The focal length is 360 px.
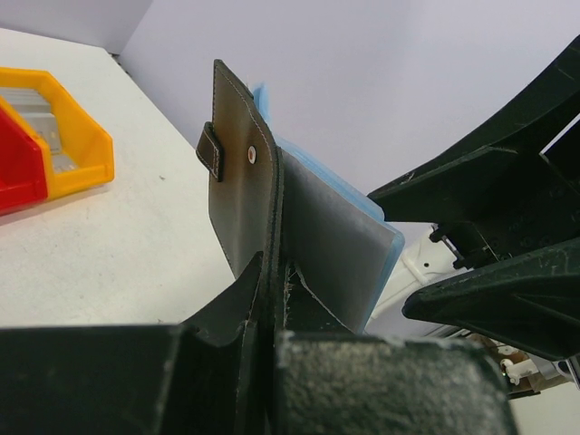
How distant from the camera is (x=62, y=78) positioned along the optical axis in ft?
2.208

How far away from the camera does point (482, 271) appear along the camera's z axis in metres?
0.130

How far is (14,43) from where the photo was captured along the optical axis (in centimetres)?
63.8

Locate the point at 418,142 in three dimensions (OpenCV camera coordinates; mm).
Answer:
(273, -165, 745)

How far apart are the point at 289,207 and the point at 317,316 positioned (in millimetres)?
54

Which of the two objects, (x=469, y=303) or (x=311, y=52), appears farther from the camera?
(x=311, y=52)

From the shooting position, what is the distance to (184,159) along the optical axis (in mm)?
800

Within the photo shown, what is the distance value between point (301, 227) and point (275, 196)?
1.9cm

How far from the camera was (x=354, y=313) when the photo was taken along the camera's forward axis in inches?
4.86

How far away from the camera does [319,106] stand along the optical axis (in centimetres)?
79.0

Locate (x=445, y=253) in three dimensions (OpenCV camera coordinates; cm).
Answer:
(20.6, 4.2, 46.5)

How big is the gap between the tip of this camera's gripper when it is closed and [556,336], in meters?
0.125

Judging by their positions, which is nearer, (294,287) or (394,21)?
(294,287)

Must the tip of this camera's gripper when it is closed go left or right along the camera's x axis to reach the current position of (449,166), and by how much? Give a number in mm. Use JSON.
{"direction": "right", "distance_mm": 78}

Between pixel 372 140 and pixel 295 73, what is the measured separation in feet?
0.737

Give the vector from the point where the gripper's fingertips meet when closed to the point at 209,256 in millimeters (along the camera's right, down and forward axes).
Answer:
(-139, 46, 506)

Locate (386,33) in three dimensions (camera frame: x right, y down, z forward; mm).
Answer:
(197, -378, 709)

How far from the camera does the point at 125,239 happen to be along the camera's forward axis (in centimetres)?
53.9

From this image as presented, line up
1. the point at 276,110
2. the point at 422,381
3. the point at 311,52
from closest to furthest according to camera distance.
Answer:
the point at 422,381
the point at 311,52
the point at 276,110

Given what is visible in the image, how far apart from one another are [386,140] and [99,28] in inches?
27.42

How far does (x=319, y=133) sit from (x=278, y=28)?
0.243 metres

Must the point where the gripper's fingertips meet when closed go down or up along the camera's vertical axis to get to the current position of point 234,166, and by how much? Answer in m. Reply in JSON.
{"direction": "up", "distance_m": 0.041}

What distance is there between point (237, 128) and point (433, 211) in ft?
0.351

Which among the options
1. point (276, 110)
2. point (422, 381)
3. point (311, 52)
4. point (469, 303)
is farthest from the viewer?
point (276, 110)

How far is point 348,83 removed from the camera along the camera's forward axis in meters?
0.758

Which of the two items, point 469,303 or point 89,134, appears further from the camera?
point 89,134

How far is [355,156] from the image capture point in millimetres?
793
